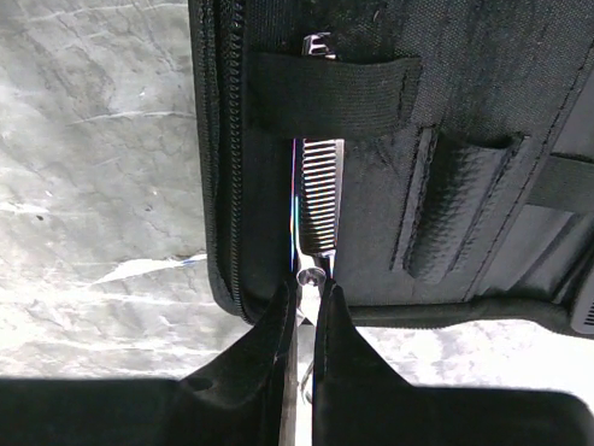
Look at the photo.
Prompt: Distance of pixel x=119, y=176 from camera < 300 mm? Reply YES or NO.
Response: YES

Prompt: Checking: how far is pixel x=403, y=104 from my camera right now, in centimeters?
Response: 11 cm

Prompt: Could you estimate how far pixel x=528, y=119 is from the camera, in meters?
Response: 0.12 m

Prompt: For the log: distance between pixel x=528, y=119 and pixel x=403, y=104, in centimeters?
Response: 3 cm

